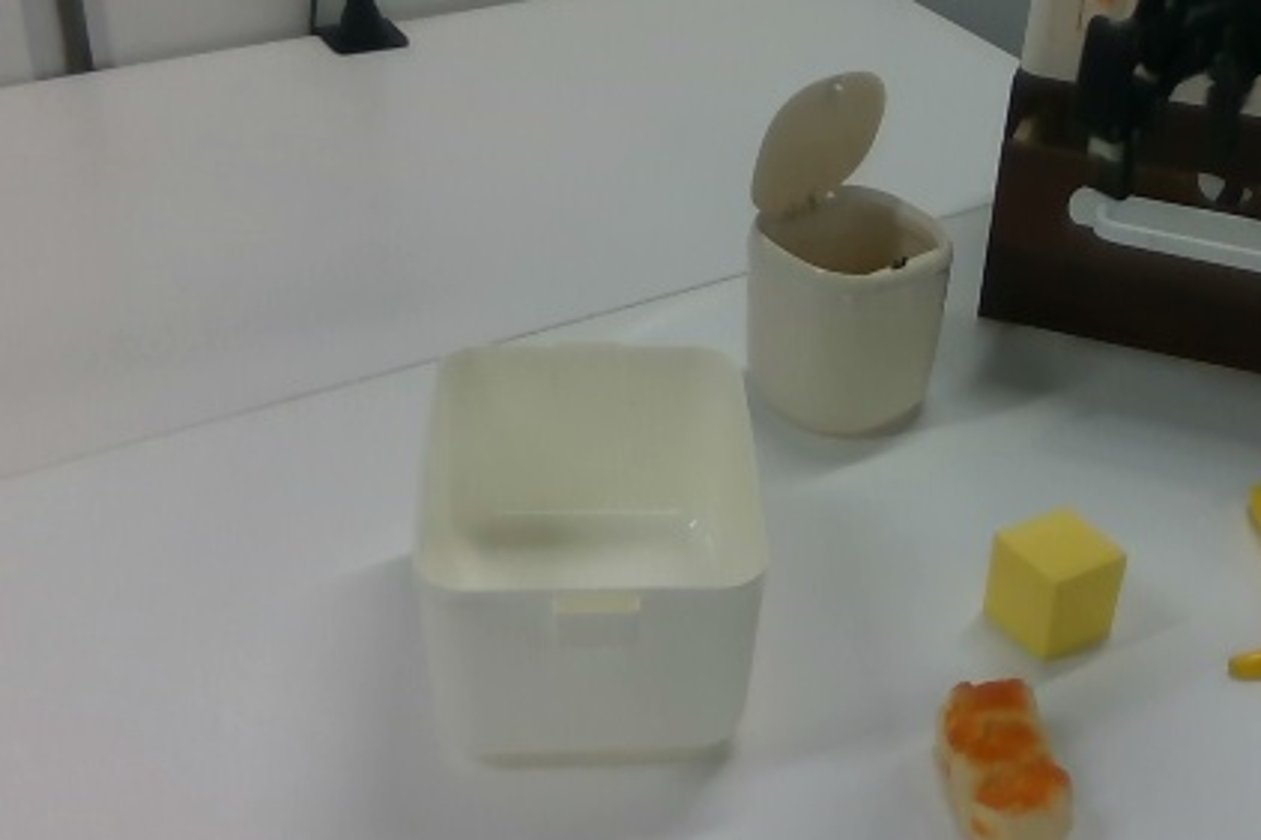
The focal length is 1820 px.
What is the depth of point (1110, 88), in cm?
94.6
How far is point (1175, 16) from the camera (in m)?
0.954
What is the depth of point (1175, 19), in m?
0.955
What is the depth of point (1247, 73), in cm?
102.4
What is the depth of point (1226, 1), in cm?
94.0
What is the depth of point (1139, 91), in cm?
97.0
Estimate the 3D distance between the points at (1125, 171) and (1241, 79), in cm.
9.6
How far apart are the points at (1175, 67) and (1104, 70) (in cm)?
4.4
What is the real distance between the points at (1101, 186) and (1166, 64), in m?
0.076
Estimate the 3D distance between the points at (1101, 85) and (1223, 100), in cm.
12.2
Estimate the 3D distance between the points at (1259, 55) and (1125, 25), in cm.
12.6
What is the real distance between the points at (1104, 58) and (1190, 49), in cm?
5.1
